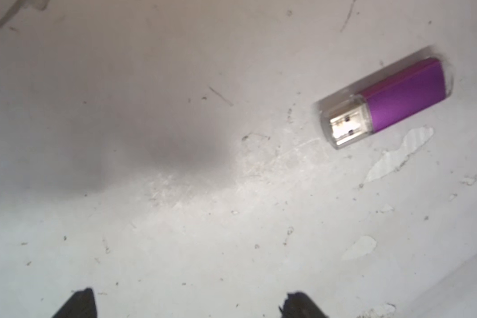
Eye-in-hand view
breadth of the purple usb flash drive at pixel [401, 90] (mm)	20
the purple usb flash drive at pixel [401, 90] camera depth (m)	0.115
